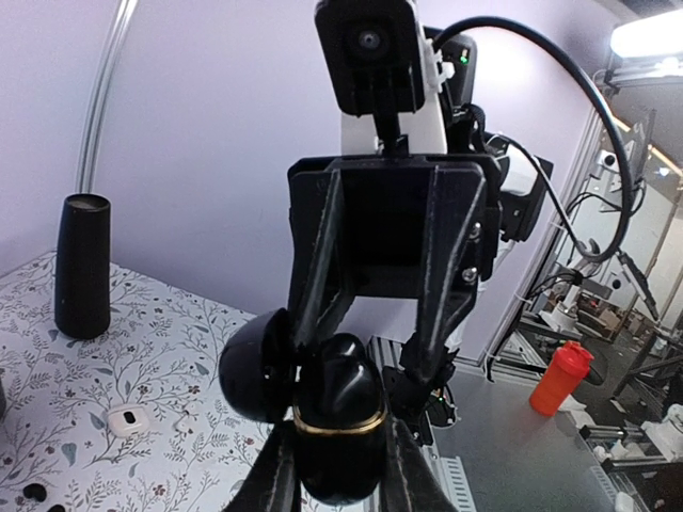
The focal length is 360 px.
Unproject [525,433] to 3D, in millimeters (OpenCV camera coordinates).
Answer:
(374, 364, 600)

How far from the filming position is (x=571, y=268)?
71.0 cm

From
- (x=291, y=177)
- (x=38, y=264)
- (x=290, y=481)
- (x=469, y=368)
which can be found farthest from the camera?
(x=469, y=368)

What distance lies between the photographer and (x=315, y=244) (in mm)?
130

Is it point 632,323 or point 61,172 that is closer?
point 61,172

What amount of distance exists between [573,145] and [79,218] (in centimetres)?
90.8

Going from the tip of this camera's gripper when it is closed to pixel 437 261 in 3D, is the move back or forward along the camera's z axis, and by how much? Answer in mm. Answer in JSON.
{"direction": "forward", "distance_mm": 19}

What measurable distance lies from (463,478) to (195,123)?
2.594ft

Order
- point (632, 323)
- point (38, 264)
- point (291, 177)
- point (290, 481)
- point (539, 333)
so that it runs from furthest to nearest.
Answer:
1. point (632, 323)
2. point (539, 333)
3. point (38, 264)
4. point (291, 177)
5. point (290, 481)

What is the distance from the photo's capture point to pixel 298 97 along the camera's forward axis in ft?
2.10

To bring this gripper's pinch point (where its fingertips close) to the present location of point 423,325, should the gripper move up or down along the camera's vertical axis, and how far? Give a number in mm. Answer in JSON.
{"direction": "up", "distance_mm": 30}

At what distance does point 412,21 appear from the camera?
0.339ft

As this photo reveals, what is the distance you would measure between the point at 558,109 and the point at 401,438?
31.07 inches

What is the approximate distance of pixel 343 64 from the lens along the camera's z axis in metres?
0.12

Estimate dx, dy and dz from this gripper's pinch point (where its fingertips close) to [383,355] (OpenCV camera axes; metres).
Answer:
(0.095, 0.167, 0.647)

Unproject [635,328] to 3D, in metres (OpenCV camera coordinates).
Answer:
(3.749, 0.966, 3.466)

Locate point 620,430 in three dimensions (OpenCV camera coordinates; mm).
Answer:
(686, 435, 625)

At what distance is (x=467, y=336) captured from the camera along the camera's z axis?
798 millimetres

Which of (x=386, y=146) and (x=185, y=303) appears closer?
(x=386, y=146)

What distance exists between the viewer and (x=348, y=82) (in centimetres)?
12.4

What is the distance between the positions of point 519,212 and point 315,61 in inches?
17.75

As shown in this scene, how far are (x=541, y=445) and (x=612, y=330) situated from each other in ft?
14.00

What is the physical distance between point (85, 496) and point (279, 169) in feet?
2.02

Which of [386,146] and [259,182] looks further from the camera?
[259,182]

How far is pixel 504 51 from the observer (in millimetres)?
600

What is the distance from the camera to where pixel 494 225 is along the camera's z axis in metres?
0.16

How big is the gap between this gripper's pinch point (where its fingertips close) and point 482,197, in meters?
0.10
